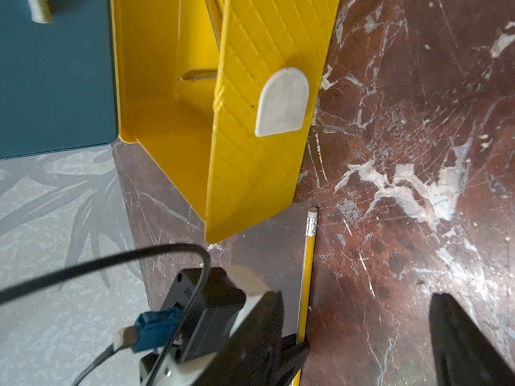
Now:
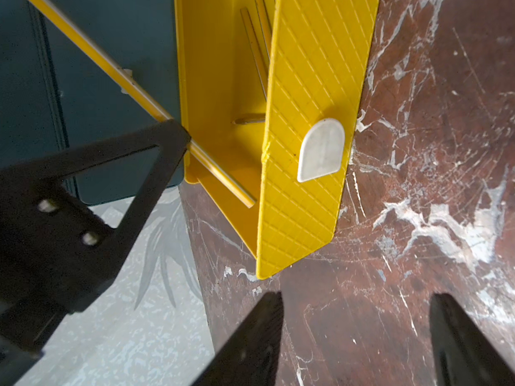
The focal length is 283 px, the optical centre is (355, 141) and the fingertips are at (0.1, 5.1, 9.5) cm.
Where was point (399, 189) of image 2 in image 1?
[364, 149]
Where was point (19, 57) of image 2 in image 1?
out of view
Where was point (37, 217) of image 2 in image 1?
out of view
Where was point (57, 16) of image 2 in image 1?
out of view
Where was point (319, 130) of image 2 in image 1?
[281, 79]
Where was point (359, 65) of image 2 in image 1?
[327, 14]
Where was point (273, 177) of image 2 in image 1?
[227, 129]
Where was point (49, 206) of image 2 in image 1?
out of view
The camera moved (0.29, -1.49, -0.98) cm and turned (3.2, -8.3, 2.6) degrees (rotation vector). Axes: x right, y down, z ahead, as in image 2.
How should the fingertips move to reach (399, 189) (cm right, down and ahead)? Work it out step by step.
In image 1: (364, 149)
Lens distortion: small, but non-square pixels can throw off triangulation
Estimated depth ≈ 18.3 cm
Right of the camera ≈ 2.9 cm
Down from the camera ≈ 2.9 cm
From the fingertips = (right, down, depth) - fingertips = (2.9, 2.9, 18.3) - (0.1, 5.1, 9.5) = (2.8, -2.2, 8.8) cm
Between the fingers? no
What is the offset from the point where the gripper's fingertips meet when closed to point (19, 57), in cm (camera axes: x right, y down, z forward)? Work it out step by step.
In image 1: out of view, so can't triangulate
Estimated depth ≈ 17.7 cm
Right of the camera ≈ -21.0 cm
Down from the camera ≈ -5.0 cm
From the fingertips = (right, down, depth) - fingertips = (-21.0, -5.0, 17.7) - (0.1, 5.1, 9.5) = (-21.1, -10.1, 8.2) cm
Between the fingers? no
